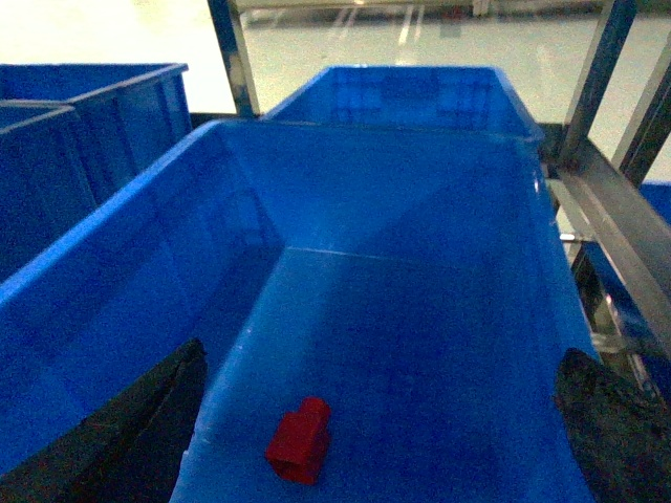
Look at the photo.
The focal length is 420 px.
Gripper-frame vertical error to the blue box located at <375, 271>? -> Down by 188 millimeters.
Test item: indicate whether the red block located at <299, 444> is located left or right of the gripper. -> Left.
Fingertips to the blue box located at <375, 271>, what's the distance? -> 394 millimeters.
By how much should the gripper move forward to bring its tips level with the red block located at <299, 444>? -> 112 millimeters.
